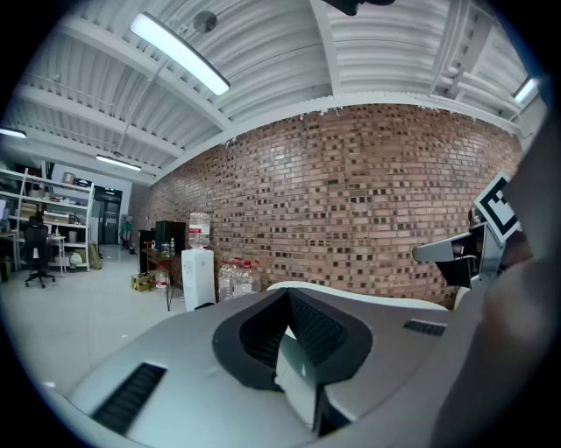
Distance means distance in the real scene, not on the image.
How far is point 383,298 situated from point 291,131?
187.2cm

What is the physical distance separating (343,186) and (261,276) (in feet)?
3.93

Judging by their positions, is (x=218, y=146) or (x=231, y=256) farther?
(x=218, y=146)

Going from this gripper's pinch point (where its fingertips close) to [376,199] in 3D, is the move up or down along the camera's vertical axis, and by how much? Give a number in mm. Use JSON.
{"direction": "up", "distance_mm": 234}

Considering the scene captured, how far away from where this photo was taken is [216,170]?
5.838ft

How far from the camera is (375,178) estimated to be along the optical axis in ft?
3.25

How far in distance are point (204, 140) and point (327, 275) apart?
10.351 feet

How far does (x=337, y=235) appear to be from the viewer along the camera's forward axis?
1.09 metres

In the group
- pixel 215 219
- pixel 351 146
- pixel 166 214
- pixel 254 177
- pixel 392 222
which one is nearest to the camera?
pixel 392 222

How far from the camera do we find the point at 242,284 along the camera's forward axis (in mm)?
1094

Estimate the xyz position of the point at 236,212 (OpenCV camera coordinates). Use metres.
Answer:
(-0.560, -0.100, 1.545)

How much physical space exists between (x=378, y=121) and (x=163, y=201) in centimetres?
419.0

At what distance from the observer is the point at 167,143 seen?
6.856 feet

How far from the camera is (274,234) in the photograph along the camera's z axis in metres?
1.32

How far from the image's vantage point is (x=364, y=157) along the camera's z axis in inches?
40.76

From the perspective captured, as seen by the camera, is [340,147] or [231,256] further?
[231,256]

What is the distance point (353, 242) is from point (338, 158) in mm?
776

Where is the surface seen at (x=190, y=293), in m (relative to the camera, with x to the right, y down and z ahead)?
(-1.089, 0.867, 1.269)

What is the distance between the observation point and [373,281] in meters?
0.92

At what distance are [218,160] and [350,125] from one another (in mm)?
1789

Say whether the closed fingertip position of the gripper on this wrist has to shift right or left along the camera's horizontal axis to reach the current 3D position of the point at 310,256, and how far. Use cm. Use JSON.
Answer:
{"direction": "right", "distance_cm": 24.2}

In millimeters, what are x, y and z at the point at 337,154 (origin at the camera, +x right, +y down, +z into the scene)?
(513, -629, 1136)

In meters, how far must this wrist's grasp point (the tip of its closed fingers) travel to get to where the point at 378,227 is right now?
1.15

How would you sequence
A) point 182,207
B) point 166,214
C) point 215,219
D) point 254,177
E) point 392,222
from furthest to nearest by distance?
1. point 166,214
2. point 182,207
3. point 215,219
4. point 254,177
5. point 392,222

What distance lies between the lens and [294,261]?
121.4cm

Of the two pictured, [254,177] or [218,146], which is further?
[218,146]

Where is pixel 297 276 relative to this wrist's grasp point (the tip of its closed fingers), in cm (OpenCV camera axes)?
(12.9, 46.9, 107.6)
